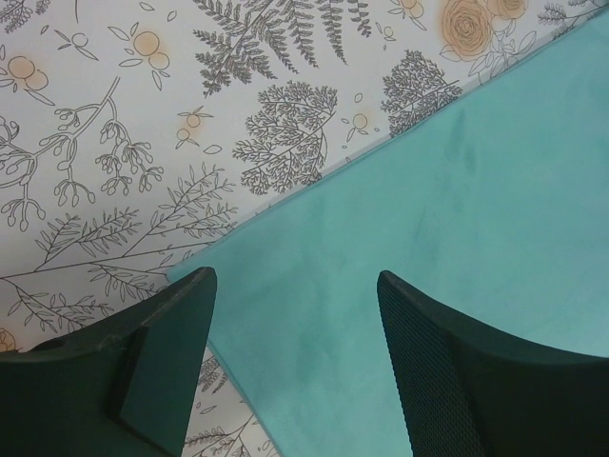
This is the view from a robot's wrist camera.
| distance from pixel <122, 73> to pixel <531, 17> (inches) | 10.4 |
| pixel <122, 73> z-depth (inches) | 7.2 |
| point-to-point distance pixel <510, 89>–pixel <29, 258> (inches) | 11.9 |
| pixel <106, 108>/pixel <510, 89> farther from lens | pixel <510, 89> |
